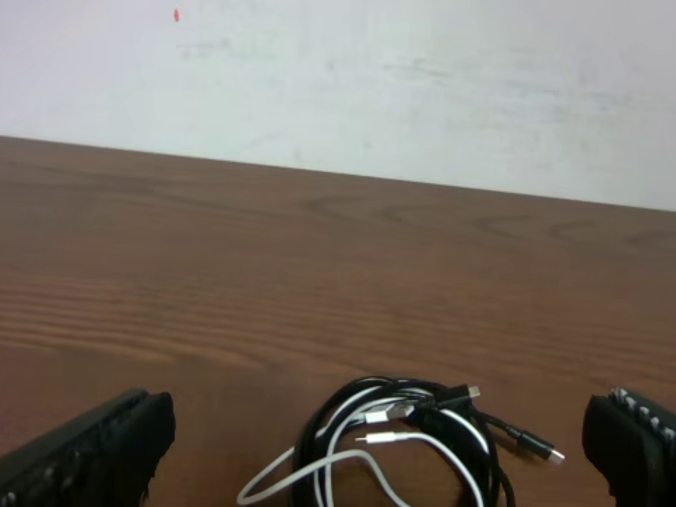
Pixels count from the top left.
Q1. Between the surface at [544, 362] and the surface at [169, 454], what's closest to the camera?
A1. surface at [169, 454]

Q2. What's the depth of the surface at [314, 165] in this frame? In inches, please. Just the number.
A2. 23.1

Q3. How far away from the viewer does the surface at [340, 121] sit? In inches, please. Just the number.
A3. 21.9

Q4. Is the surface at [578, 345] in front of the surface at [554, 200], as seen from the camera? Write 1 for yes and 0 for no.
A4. 1

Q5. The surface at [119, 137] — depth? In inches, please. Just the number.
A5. 22.8

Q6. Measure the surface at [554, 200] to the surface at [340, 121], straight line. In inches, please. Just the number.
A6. 12.1

